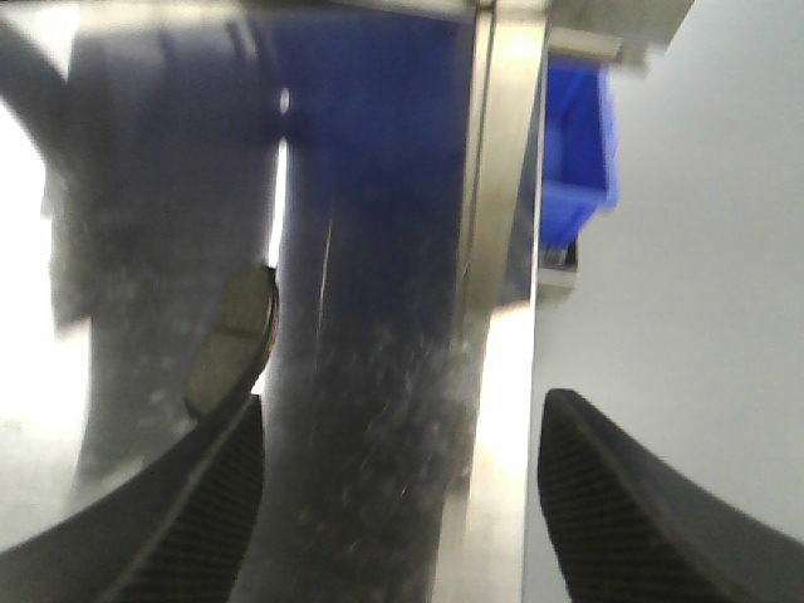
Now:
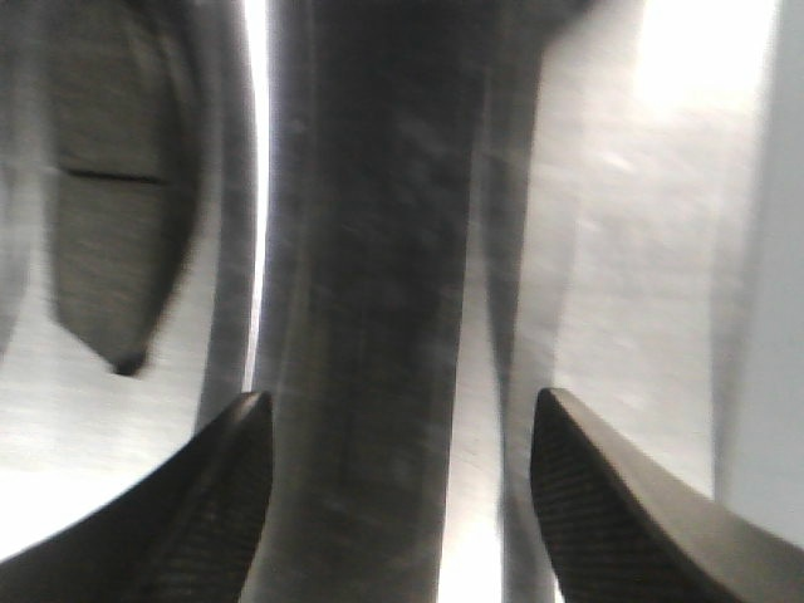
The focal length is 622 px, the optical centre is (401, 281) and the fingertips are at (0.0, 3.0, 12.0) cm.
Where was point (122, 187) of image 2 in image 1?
[243, 337]
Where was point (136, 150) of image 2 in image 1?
[254, 322]
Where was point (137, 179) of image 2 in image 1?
[252, 333]
